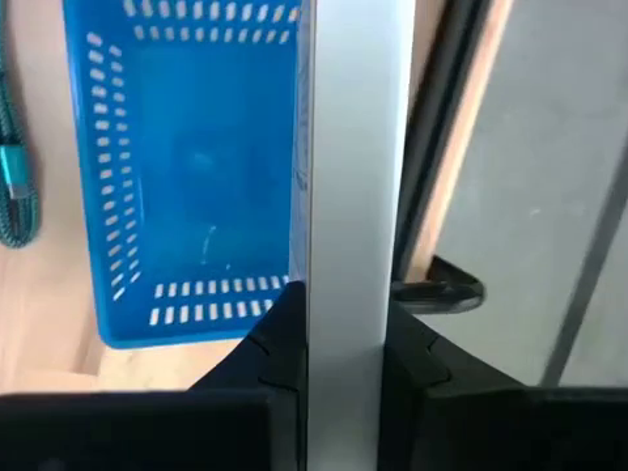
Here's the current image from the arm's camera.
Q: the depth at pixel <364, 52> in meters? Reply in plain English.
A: Somewhere near 0.065 metres.
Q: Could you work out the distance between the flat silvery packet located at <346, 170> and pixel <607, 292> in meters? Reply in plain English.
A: Approximately 1.635 metres.
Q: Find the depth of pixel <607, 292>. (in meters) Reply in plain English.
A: Pixel <607, 292> sits about 1.394 metres away.
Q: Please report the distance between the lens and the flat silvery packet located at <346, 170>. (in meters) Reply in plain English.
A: That's 0.070 metres.
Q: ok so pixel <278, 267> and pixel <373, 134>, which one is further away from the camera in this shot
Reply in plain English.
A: It would be pixel <278, 267>.
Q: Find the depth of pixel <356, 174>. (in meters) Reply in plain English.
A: Pixel <356, 174> sits about 0.070 metres away.
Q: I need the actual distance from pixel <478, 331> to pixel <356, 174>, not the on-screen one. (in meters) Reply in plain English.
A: It's about 1.359 metres.
